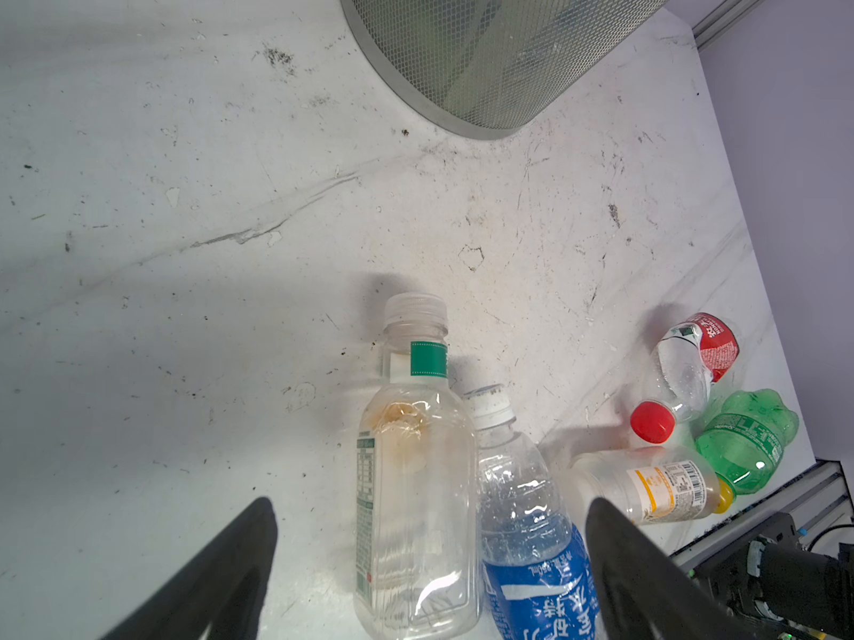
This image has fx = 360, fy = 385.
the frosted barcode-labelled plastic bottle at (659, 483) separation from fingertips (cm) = 24.1
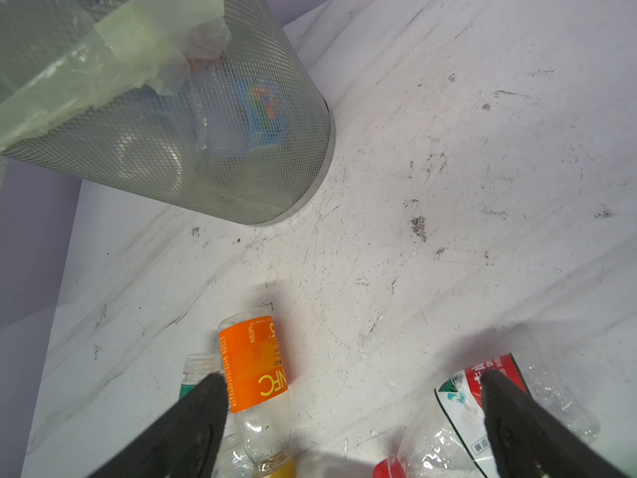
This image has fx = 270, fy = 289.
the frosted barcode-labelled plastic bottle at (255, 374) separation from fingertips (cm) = 22.0
